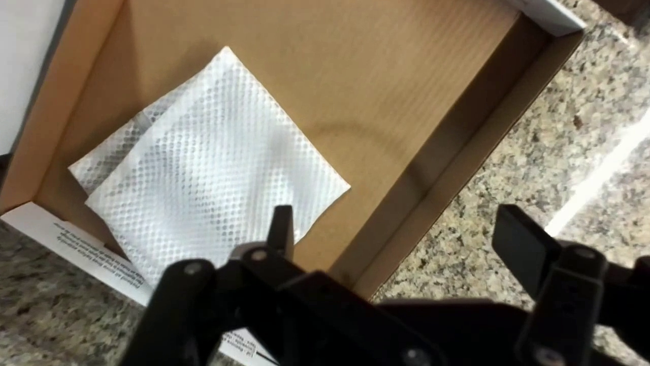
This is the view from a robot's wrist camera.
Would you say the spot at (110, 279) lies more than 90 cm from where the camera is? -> No.
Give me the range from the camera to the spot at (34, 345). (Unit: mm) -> Estimated at 304 mm.
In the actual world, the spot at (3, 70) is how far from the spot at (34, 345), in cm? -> Roughly 21.8 cm in a straight line.
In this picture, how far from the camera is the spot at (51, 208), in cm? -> Around 37.0 cm.
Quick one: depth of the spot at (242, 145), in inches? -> Somewhere near 13.3 in.
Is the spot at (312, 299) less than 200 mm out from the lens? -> Yes.
